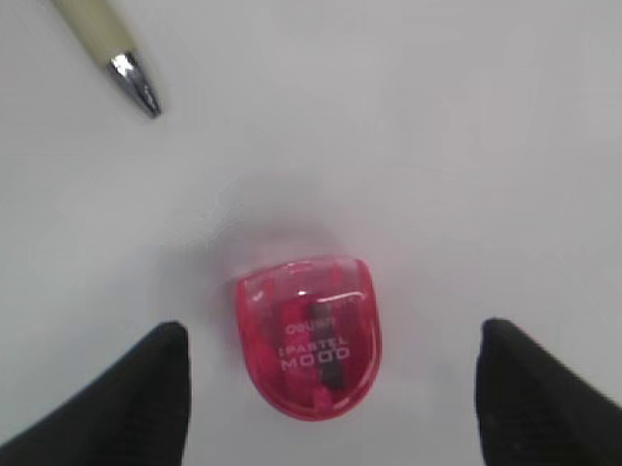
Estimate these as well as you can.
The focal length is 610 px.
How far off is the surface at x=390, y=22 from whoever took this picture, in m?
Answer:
0.156 m
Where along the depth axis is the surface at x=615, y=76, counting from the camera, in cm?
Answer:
16.3 cm
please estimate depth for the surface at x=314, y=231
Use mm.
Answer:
165 mm
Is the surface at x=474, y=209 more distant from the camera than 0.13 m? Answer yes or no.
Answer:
yes
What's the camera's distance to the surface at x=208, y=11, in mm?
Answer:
152 mm
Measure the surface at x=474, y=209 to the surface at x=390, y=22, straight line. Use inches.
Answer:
2.2 in
